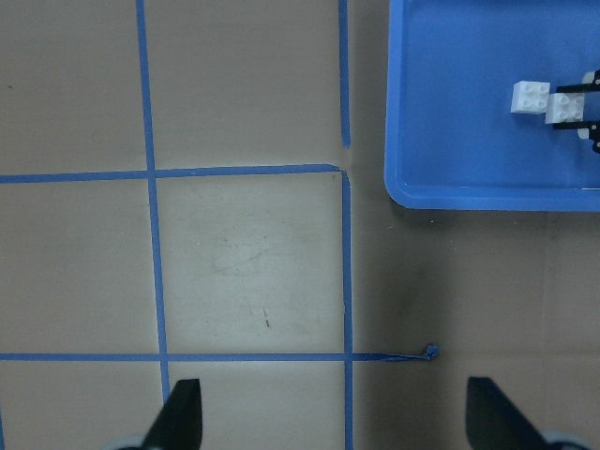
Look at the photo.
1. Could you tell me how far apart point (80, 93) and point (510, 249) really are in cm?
approx. 55.9 cm
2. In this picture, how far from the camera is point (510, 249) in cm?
approx. 52.3 cm
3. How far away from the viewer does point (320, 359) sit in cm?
approx. 55.7 cm
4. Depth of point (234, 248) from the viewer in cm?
approx. 54.7 cm
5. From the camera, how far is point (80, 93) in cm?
approx. 53.6 cm
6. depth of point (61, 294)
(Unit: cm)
approx. 57.0 cm
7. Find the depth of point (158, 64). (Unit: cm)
approx. 52.5 cm
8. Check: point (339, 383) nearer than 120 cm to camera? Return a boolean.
true
